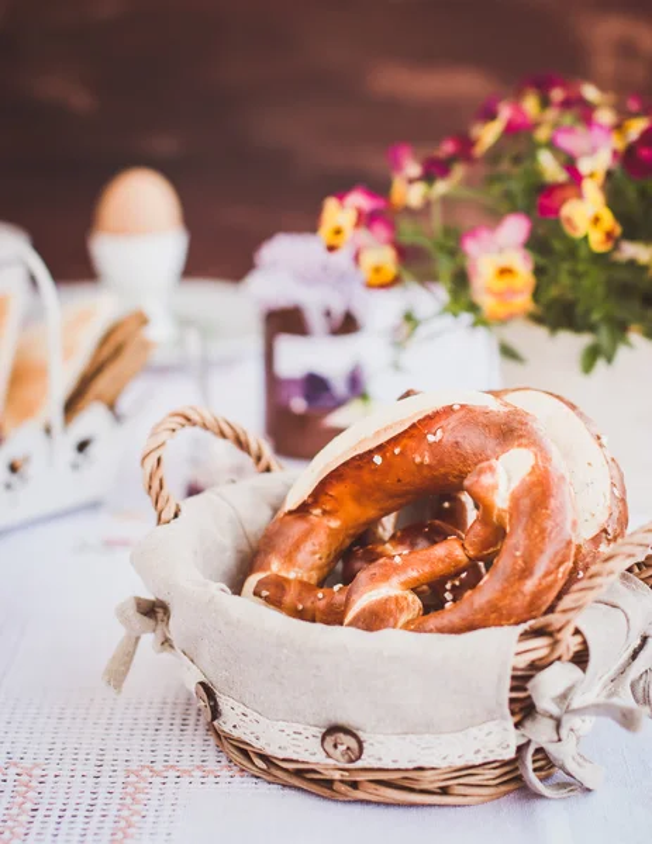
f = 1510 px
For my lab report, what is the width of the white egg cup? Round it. Something like 5 cm.
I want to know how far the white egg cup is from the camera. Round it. 92 cm.
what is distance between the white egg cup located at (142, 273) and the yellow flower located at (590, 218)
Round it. About 35 cm.
